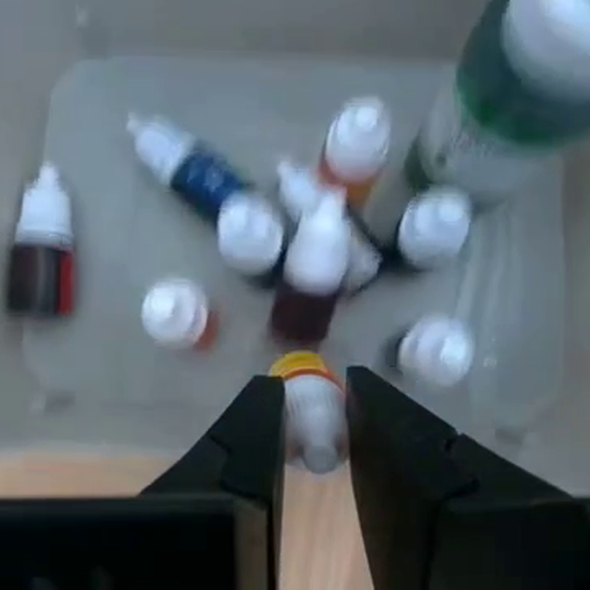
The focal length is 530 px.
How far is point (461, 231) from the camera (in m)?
0.138
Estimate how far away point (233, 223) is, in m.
0.144
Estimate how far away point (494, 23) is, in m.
0.103
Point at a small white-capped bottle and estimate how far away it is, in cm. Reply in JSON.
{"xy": [181, 320], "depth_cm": 14.3}
